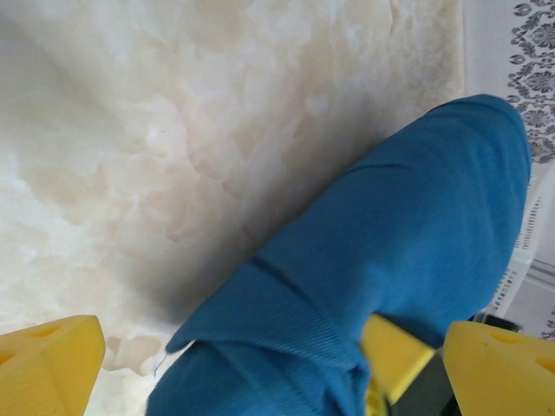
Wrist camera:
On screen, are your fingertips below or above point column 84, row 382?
Above.
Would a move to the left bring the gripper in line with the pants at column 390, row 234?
No.
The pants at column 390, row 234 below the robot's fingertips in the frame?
No.
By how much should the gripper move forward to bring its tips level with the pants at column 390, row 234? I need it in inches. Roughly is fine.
4 inches.
